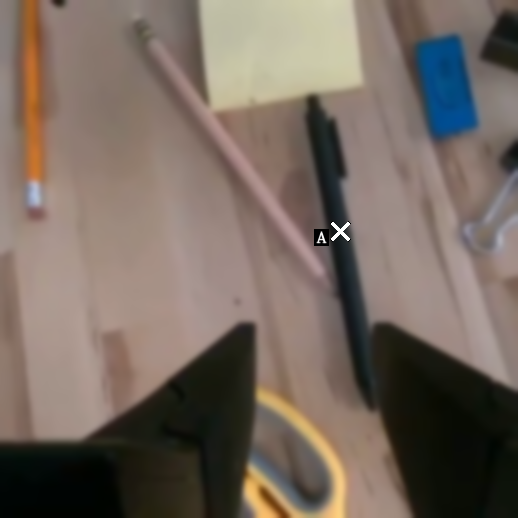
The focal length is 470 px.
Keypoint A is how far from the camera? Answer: 207 mm
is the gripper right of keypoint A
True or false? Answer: false
